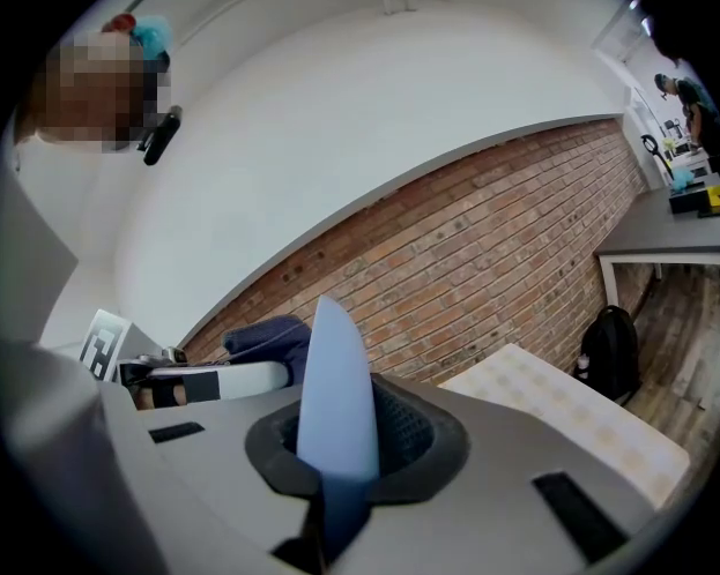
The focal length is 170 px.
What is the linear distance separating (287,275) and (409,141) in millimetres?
736

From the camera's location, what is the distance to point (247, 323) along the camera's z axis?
2.711 ft

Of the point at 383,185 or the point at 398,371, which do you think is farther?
the point at 398,371

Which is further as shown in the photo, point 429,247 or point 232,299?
point 232,299

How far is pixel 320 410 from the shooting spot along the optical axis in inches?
2.56

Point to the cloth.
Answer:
[266, 338]

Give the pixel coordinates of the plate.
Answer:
(335,395)

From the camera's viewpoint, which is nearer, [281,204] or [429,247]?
[281,204]

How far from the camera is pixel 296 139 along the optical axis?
55.0cm

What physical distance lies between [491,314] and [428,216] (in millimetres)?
484

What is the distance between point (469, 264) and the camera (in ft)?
2.06

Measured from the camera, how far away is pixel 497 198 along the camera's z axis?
586 mm

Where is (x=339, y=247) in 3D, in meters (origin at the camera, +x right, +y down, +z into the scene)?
(-0.086, -0.165, 0.709)

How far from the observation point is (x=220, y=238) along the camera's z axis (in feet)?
2.05

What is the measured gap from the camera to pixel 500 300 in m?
0.61

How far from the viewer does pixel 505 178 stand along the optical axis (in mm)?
570

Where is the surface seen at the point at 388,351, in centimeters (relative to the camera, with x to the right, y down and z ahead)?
(12.1, 27.1, 70.7)

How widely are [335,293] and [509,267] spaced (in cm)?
74.4

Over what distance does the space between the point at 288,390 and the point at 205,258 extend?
0.90 meters
